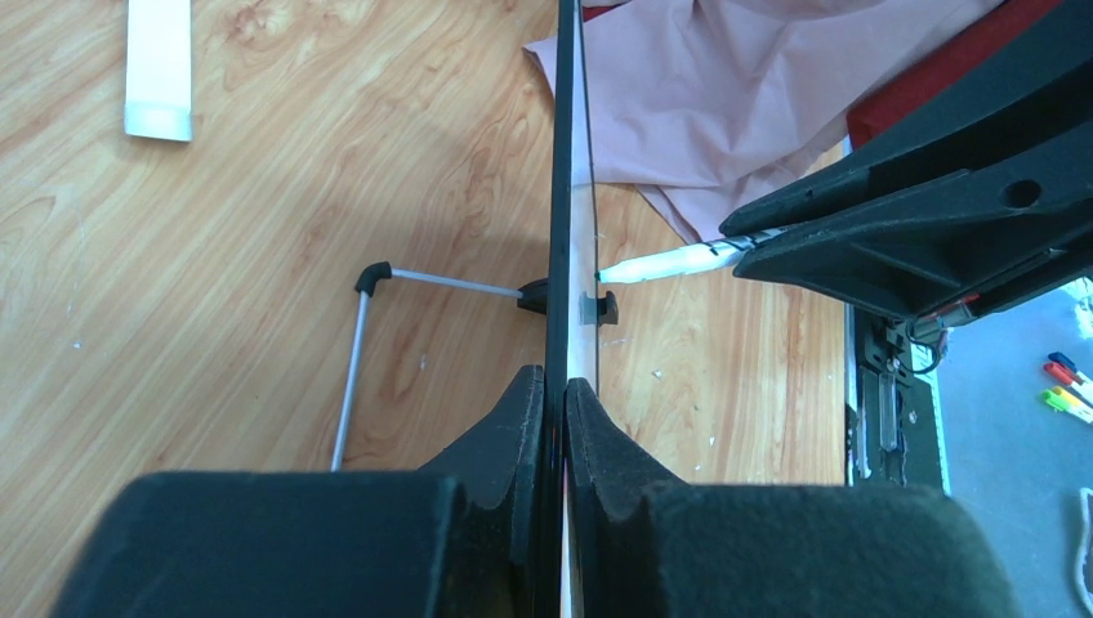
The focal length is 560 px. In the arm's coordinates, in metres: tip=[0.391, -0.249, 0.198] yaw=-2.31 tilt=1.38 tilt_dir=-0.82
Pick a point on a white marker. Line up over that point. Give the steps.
White marker: pixel (696, 258)
Going straight down, the gripper lands at: (416, 493)
Offset right in the image ≈ 0.049 m
Offset up in the image ≈ 0.052 m
Image right, in the arm's axes = (cos(yaw), sin(yaw)) = (cos(-2.31), sin(-2.31)) = (-0.674, -0.739)
Image up, in the arm's axes = (-sin(yaw), cos(yaw)) = (0.739, -0.674)
Move = offset right * image right + offset up * image up = 0.049 * (-0.674, -0.739) + 0.052 * (0.739, -0.674) = (0.005, -0.071) m
Target = tip + move = (0.391, -0.249) + (0.005, -0.071) = (0.396, -0.320) m
Length of the move = sqrt(0.005^2 + (-0.071)^2) = 0.071 m
Lined up to begin with (within 0.02 m)? 0.071 >= 0.02, so no
